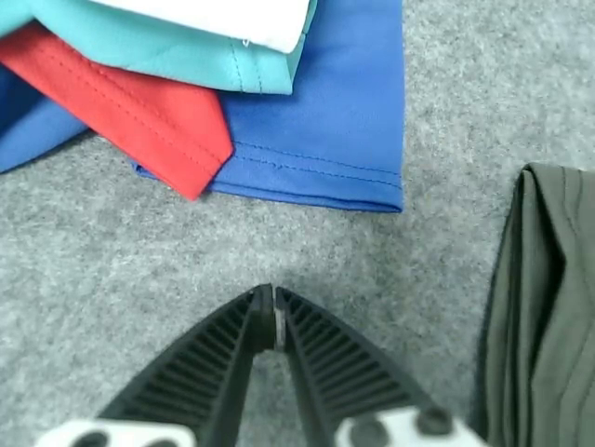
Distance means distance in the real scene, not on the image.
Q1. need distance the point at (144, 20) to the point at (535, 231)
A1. 17.3 cm

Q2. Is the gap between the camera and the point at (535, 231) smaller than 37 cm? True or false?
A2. true

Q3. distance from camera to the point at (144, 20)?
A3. 11.7 cm

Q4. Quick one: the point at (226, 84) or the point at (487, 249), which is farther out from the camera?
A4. the point at (487, 249)

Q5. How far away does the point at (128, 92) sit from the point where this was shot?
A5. 13.8 cm

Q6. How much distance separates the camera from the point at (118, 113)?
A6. 13.7 cm

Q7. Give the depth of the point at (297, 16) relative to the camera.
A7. 13.3 cm

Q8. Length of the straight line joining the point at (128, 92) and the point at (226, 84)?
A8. 3.2 cm

